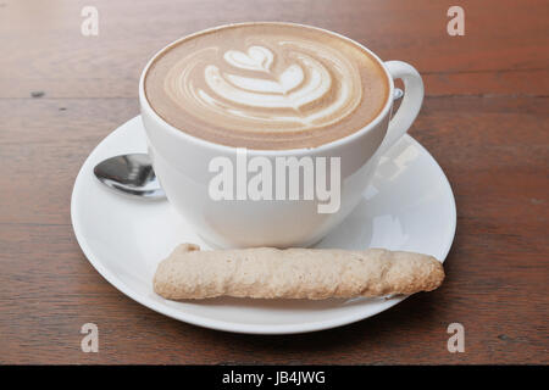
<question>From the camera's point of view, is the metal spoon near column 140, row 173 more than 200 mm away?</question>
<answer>Yes.</answer>
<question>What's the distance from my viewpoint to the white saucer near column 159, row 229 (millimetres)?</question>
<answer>~352 mm.</answer>
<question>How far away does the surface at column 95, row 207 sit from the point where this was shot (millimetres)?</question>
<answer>~351 mm.</answer>
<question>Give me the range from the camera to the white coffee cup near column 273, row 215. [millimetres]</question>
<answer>~319 mm.</answer>
